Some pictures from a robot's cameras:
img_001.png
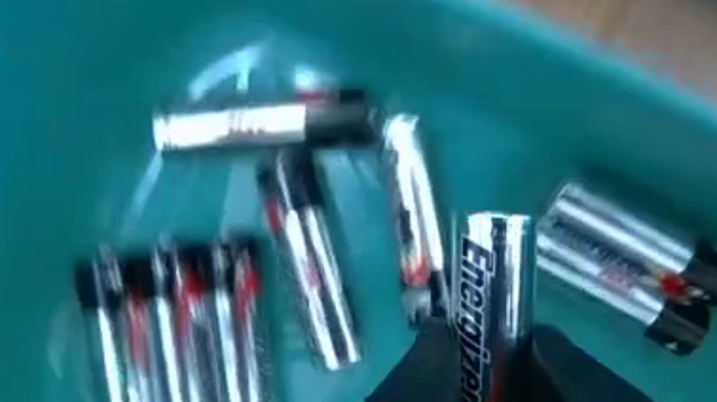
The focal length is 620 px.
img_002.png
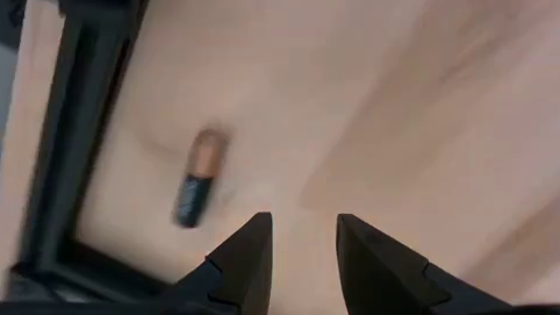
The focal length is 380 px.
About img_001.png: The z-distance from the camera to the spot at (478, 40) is 112 mm.
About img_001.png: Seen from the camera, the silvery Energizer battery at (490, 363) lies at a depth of 92 mm.
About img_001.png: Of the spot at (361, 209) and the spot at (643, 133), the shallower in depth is the spot at (643, 133).
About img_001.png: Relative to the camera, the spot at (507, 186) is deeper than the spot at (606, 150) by 22 mm.
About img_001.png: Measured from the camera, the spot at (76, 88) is 134 mm away.
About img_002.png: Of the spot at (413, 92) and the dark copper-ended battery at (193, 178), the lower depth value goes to the spot at (413, 92).
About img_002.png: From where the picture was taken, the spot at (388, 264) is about 72 mm away.
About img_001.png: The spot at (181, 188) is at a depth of 156 mm.
